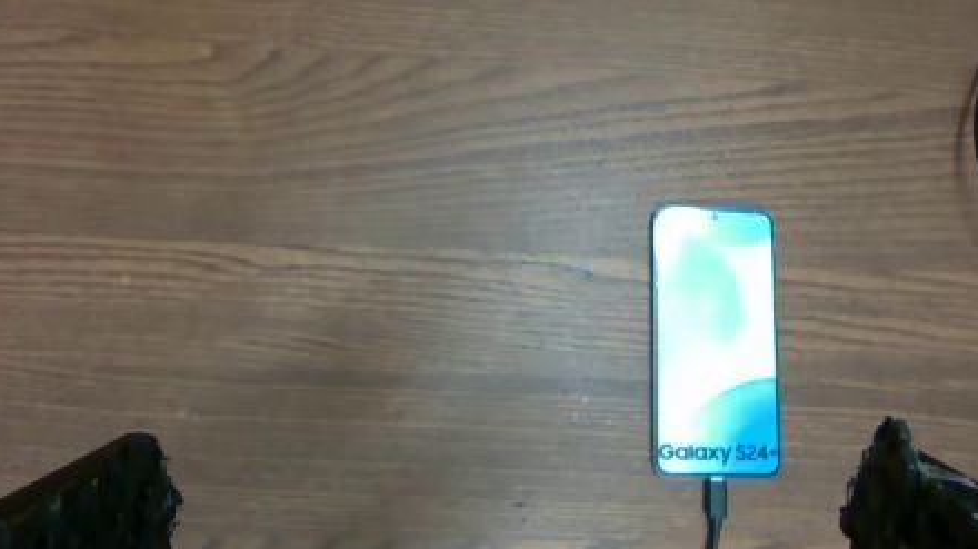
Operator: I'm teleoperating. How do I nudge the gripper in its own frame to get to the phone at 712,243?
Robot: 11.5cm right, 13.5cm down, 32.1cm forward
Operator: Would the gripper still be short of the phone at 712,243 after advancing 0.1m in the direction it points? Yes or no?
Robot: yes
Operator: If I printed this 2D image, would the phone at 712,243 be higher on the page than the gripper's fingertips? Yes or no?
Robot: yes
